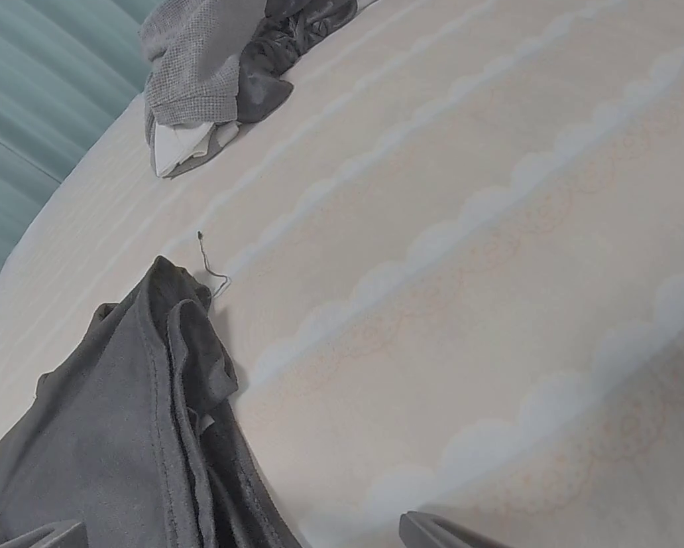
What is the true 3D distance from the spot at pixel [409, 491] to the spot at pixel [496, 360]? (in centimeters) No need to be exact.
5 cm.
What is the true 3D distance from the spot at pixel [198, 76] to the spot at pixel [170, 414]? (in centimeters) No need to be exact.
27 cm.
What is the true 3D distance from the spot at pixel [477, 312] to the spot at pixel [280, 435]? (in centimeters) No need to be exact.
9 cm.
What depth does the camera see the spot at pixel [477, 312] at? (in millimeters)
126 mm.
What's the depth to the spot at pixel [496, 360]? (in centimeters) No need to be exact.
11 cm.
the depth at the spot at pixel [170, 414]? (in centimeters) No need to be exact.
12 cm.
